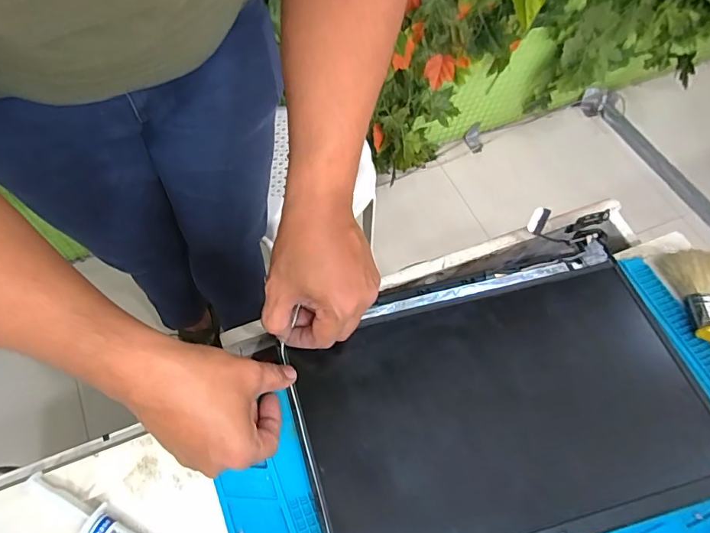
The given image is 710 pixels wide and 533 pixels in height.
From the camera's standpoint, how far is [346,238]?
36.7 centimetres

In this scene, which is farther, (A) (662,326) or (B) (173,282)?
(B) (173,282)

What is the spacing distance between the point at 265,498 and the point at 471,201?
51.55 inches

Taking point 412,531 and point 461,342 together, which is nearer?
point 412,531

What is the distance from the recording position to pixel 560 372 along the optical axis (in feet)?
1.46

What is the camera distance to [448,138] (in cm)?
158.9

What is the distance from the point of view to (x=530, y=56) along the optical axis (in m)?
1.45

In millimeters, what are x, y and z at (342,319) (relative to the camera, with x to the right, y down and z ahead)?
(-11, 42, 355)

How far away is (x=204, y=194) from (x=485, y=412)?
44.4 cm

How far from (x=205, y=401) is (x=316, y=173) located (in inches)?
7.46

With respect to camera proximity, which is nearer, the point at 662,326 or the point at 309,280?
the point at 309,280

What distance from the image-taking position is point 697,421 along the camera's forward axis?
431 mm

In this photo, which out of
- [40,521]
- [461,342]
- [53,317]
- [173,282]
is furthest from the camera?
[173,282]

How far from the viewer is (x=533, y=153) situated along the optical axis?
5.704 feet

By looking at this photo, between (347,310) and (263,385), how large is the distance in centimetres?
8.9

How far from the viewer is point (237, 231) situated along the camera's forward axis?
699 millimetres

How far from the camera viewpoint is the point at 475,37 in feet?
3.92

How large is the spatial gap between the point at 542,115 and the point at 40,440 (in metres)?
1.87

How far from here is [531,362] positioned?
44.6cm

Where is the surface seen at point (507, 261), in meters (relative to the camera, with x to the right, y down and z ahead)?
(0.185, -0.004, 0.594)

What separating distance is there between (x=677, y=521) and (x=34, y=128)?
26.23 inches

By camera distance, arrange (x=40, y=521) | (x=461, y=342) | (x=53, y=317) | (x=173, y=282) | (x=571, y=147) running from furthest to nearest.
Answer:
(x=571, y=147), (x=173, y=282), (x=461, y=342), (x=40, y=521), (x=53, y=317)

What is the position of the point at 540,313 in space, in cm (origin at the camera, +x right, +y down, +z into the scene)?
(17.7, 4.7, 47.0)
